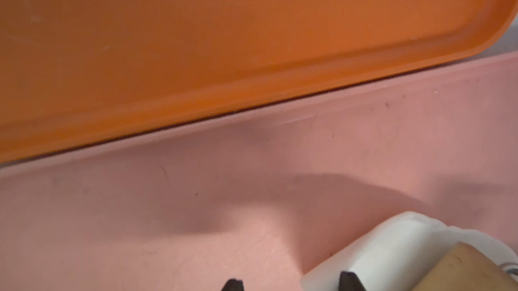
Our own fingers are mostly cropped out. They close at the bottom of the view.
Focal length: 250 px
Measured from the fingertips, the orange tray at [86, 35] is 0.11 meters away.
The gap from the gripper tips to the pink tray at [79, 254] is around 0.08 meters.
